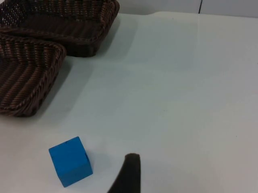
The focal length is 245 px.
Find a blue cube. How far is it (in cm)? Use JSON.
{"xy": [70, 165], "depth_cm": 36.5}
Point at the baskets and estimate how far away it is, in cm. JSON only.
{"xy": [86, 34], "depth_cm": 62.6}
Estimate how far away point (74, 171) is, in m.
0.370
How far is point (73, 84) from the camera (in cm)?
53.8
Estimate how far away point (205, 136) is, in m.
0.449
